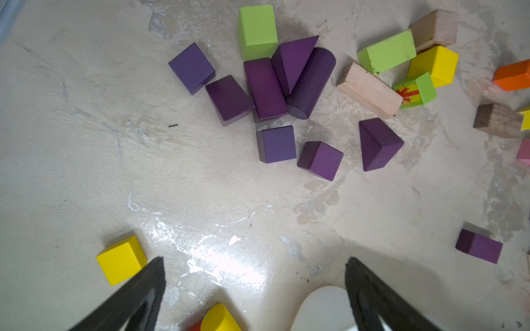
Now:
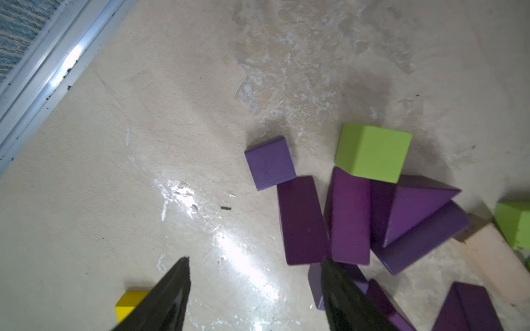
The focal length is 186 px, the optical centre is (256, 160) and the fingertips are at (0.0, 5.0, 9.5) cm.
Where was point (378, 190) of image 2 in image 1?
[276, 64]
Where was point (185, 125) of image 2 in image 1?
[114, 65]
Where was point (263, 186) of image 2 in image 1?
[195, 90]
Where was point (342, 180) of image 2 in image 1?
[251, 67]
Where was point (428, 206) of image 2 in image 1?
[304, 53]
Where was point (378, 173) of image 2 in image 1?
[262, 39]
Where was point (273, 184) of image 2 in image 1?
[202, 85]
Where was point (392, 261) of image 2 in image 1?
[303, 103]
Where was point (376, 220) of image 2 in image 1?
[282, 82]
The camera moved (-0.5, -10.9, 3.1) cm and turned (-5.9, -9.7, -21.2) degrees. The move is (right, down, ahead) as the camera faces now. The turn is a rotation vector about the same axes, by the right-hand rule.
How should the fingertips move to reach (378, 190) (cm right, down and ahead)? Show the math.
Same point in image 1: (276, 64)
Lens distortion: small
Corrected for the turn = (276, 64) rotated by (5.9, 9.7, 21.2) degrees = (352, 55)
Parallax in y = 55 - 190 = -135 px
Pixels from centre = 55 - 160 = -105 px
Depth = (focal length × move down - pixels from centre × move ahead) / parallax = (186 × (-10.9) - (-105) × 3.1) / (-135) = (-2027.4 - (-325.5)) / (-135) = -1701.9 / (-135) = 12.6 cm
Right of the camera = (x - centre x) × depth / focal length = (378 - 256) × 12.6 / 186 = 8.3 cm
Down from the camera = (y - centre y) × depth / focal length = (190 - 160) × 12.6 / 186 = 2.0 cm
Offset = (right, down, depth) - fingertips = (8.3, 2.0, 12.6) - (0.0, 5.0, 9.5) = (8.3, -3.0, 3.1) cm
If I closed now, would that point be between the fingertips? no
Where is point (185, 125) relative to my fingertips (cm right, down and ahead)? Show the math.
Same point in image 1: (114, 65)
Lens distortion: small
Corrected for the turn = (114, 65) rotated by (5.9, 9.7, 21.2) degrees = (194, 11)
Parallax in y = 11 - 125 = -114 px
Pixels from centre = 11 - 160 = -149 px
Depth = (focal length × move down - pixels from centre × move ahead) / parallax = (186 × (-10.9) - (-149) × 3.1) / (-114) = (-2027.4 - (-461.9)) / (-114) = -1565.5 / (-114) = 13.7 cm
Right of the camera = (x - centre x) × depth / focal length = (185 - 256) × 13.7 / 186 = -5.2 cm
Down from the camera = (y - centre y) × depth / focal length = (125 - 160) × 13.7 / 186 = -2.6 cm
Offset = (right, down, depth) - fingertips = (-5.2, -2.6, 13.7) - (0.0, 5.0, 9.5) = (-5.2, -7.6, 4.2) cm
If I closed now, would that point be between the fingertips? no
